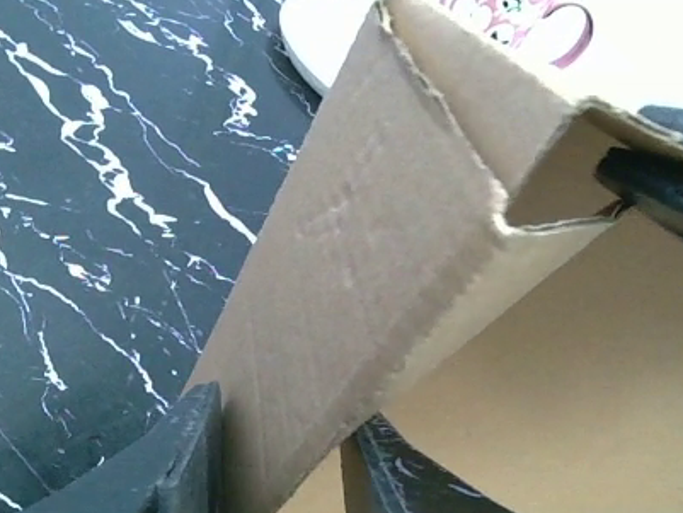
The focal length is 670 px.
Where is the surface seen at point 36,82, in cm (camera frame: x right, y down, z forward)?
(-16.2, -9.2, 34.9)

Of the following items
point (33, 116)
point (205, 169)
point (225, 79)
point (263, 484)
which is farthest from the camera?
point (225, 79)

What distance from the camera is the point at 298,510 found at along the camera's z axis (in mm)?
235

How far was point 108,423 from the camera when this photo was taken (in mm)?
234

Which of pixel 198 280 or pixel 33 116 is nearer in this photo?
pixel 198 280

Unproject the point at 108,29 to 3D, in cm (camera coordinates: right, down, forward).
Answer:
(-14.6, -14.1, 41.8)

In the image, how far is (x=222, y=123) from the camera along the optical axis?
404mm

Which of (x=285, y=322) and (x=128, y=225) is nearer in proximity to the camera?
(x=285, y=322)

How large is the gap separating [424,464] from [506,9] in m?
0.425

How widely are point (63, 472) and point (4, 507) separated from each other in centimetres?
2.2

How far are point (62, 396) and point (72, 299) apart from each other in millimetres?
47

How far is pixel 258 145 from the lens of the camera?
0.405 m

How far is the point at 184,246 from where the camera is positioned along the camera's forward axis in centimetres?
31.7

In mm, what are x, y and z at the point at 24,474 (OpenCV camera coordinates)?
(-105, 72, 207)

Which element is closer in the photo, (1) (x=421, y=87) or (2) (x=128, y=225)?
(1) (x=421, y=87)

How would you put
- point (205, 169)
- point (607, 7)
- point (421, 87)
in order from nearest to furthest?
point (421, 87), point (205, 169), point (607, 7)

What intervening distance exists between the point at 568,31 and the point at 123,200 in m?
0.352

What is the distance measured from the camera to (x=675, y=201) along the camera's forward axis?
0.345ft

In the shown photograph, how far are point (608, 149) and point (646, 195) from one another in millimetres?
11

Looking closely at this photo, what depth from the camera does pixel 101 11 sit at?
42.9cm

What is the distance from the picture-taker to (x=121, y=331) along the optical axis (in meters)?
0.265

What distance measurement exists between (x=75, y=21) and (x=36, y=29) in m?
0.032

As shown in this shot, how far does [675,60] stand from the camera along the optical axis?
59.5cm
